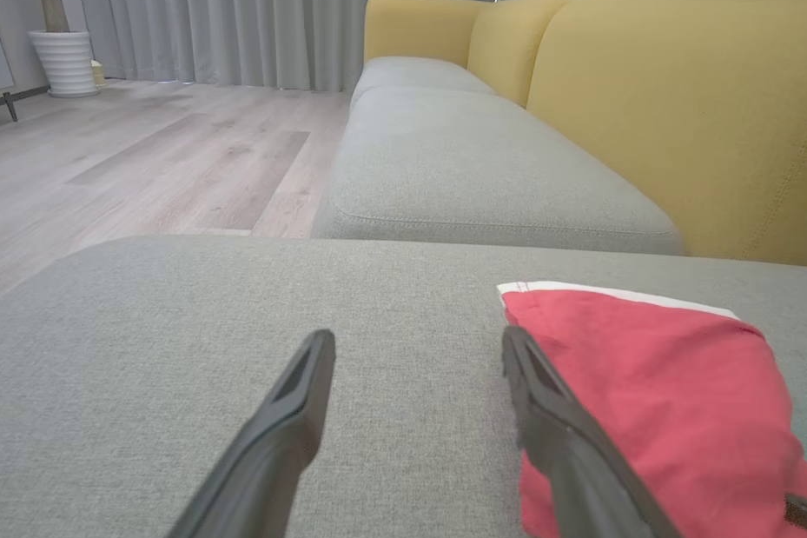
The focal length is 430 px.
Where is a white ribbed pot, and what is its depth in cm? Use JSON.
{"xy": [62, 48], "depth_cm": 245.0}
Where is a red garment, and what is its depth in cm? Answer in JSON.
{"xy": [668, 369], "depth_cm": 21.4}
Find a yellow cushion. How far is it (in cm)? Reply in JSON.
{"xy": [768, 97], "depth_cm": 55.3}
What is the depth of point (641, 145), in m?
0.824
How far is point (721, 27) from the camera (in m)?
0.651
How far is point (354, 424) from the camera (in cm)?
22.9
